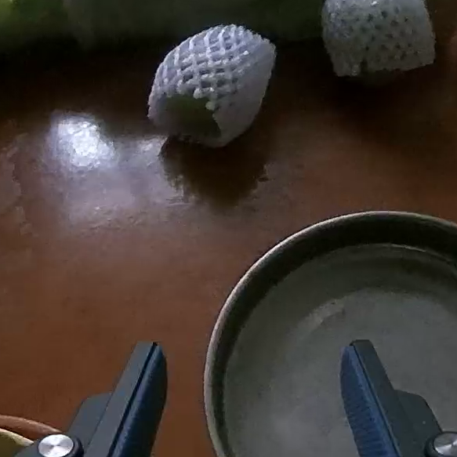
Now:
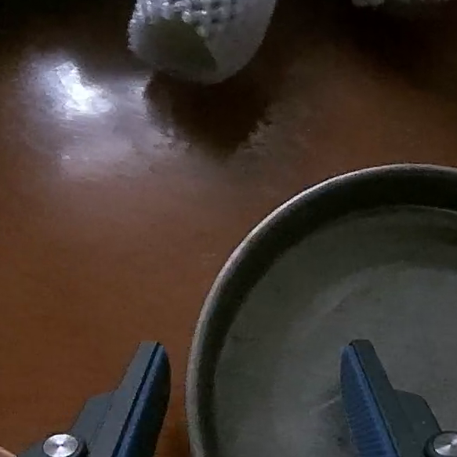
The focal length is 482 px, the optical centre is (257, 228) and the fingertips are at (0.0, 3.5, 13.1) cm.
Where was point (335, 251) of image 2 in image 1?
[320, 280]
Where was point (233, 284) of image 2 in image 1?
[238, 308]
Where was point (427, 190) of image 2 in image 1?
[393, 231]
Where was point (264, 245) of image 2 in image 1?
[262, 276]
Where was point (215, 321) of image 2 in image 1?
[222, 335]
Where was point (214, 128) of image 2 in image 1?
[219, 185]
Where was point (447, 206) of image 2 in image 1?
[410, 244]
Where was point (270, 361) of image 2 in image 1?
[267, 368]
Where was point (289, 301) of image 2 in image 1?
[283, 321]
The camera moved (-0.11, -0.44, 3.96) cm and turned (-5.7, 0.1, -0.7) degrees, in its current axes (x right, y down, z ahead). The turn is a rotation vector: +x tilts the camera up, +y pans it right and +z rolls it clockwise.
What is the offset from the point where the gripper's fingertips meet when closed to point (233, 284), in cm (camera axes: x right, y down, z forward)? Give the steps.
In image 1: (238, 308)
Lens distortion: small
Without the rotation = (238, 308) rotated by (5.7, -0.1, 0.7) degrees = (237, 259)
Shift in y = 259 - 284 = -25 px
Pixels from centre = 259 - 228 = 31 px
Depth = (focal length × move down - pixels from centre × move ahead) / shift = (482 × (-0.44) - 31 × 3.96) / (-25) = (-212.08 - 122.76) / (-25) = -334.84 / (-25) = 13.4 cm
Right of the camera = (x - centre x) × depth / focal length = (233 - 257) × 13.4 / 482 = -0.7 cm
Down from the camera = (y - centre y) × depth / focal length = (284 - 228) × 13.4 / 482 = 1.6 cm
Offset = (right, down, depth) - fingertips = (-0.7, 1.6, 13.4) - (0.0, 3.5, 13.1) = (-0.7, -1.9, 0.3) cm
Between the fingers? maybe
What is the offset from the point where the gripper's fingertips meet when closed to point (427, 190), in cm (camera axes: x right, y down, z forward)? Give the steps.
In image 1: (393, 231)
Lens distortion: too large to triangulate
Depth ≈ 15.0 cm
Right of the camera ≈ 5.5 cm
Down from the camera ≈ -1.3 cm
Offset = (right, down, depth) - fingertips = (5.5, -1.3, 15.0) - (0.0, 3.5, 13.1) = (5.5, -4.8, 1.9) cm
Between the fingers? no
